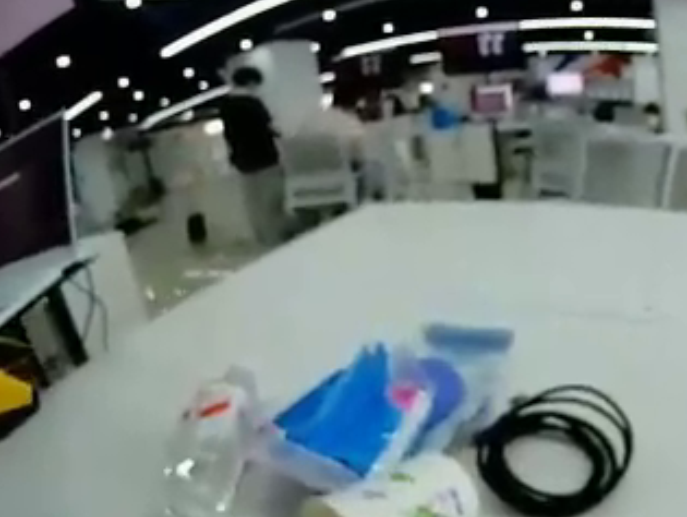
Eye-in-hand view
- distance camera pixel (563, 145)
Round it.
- About 2.8 meters
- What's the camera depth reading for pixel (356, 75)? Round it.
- About 3.4 meters
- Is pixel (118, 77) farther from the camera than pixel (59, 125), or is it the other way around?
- Pixel (118, 77)
